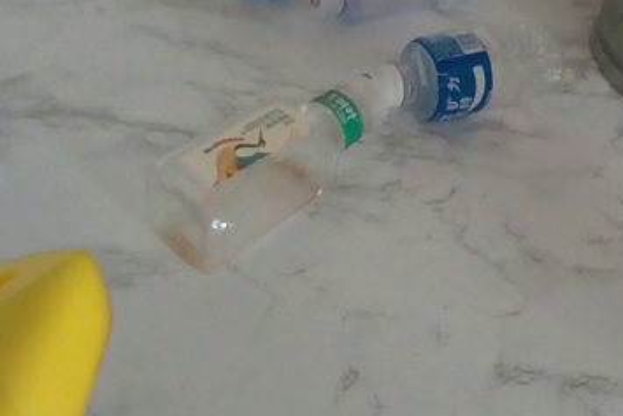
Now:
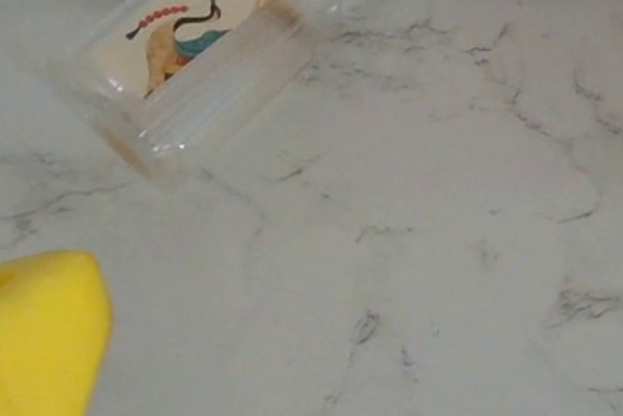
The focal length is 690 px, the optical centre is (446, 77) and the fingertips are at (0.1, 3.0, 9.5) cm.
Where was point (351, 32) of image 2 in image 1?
[343, 185]
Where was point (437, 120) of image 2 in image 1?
[404, 244]
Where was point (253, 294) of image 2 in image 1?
[263, 350]
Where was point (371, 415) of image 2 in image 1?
out of view
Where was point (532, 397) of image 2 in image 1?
out of view
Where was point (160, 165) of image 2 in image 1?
[202, 258]
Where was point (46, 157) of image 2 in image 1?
[119, 249]
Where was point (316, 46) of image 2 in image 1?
[318, 190]
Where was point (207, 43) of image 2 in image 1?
[256, 159]
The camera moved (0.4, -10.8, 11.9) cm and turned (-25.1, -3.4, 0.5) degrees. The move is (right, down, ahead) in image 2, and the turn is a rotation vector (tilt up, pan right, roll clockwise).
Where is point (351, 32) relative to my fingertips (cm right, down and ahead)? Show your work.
Match in image 1: (343, 185)
Lens distortion: small
With the camera's turn undone = (343, 185) rotated by (25.1, 3.4, -0.5) degrees = (382, -123)
Parallax in y = -123 - 32 = -155 px
Pixels from centre = -123 - 77 = -200 px
Depth = (focal length * move down - pixels from centre * move ahead) / parallax = (690 * (-10.8) - (-200) * 11.9) / (-155) = (-7452 - (-2380)) / (-155) = -5072 / (-155) = 32.7 cm
Right of the camera = (x - centre x) * depth / focal length = (351 - 446) * 32.7 / 690 = -4.5 cm
Down from the camera = (y - centre y) * depth / focal length = (32 - 77) * 32.7 / 690 = -2.1 cm
From the fingertips = (right, down, depth) - fingertips = (-4.5, -2.1, 32.7) - (0.1, 3.0, 9.5) = (-4.6, -5.1, 23.2) cm
Between the fingers? no
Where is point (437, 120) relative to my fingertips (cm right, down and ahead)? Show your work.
Match in image 1: (404, 244)
Lens distortion: small
With the camera's turn undone = (404, 244) rotated by (25.1, 3.4, -0.5) degrees = (446, -63)
Parallax in y = -63 - 120 = -183 px
Pixels from centre = -63 - 77 = -140 px
Depth = (focal length * move down - pixels from centre * move ahead) / parallax = (690 * (-10.8) - (-140) * 11.9) / (-183) = (-7452 - (-1666)) / (-183) = -5786 / (-183) = 31.6 cm
Right of the camera = (x - centre x) * depth / focal length = (437 - 446) * 31.6 / 690 = -0.4 cm
Down from the camera = (y - centre y) * depth / focal length = (120 - 77) * 31.6 / 690 = 2.0 cm
From the fingertips = (right, down, depth) - fingertips = (-0.4, 2.0, 31.6) - (0.1, 3.0, 9.5) = (-0.5, -1.0, 22.1) cm
Between the fingers? no
